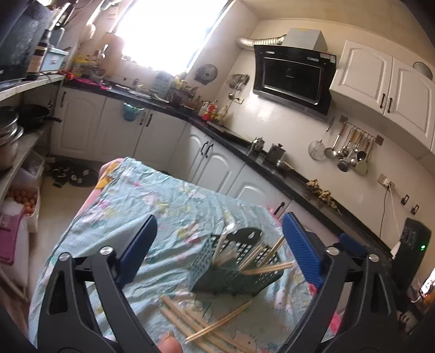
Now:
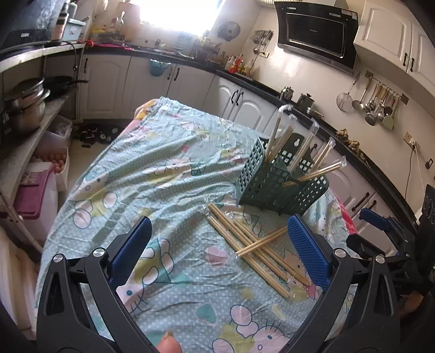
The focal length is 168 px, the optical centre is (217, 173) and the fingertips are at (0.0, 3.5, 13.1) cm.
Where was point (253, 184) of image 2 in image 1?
[203, 279]
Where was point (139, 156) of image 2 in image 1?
[97, 242]
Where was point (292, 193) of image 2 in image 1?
[245, 281]
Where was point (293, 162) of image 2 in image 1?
[244, 259]
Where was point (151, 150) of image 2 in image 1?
[108, 234]
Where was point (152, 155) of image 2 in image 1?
[109, 241]
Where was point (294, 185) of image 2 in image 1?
[246, 276]
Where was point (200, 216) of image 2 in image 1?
[153, 307]
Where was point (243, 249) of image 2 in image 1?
[193, 335]
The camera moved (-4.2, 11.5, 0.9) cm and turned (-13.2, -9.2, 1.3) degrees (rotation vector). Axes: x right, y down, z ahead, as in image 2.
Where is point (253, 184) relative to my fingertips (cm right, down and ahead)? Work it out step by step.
Same point in image 1: (203, 279)
Lens distortion: too large to triangulate
Estimated depth ≈ 30.3 cm
Right of the camera ≈ 6.6 cm
Down from the camera ≈ 2.1 cm
From the fingertips = (right, down, depth) − fingertips = (6.6, 2.1, 30.3) − (0.0, 3.5, 13.1) = (6.6, -1.4, 17.2) cm
Between the fingers? no
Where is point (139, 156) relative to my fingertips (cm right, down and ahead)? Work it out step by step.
Same point in image 1: (97, 242)
Lens distortion: too large to triangulate
Estimated depth ≈ 30.8 cm
Right of the camera ≈ -15.4 cm
Down from the camera ≈ -3.2 cm
From the fingertips = (right, down, depth) − fingertips = (-15.4, -3.2, 30.8) − (0.0, 3.5, 13.1) = (-15.4, -6.7, 17.7) cm
Between the fingers? no
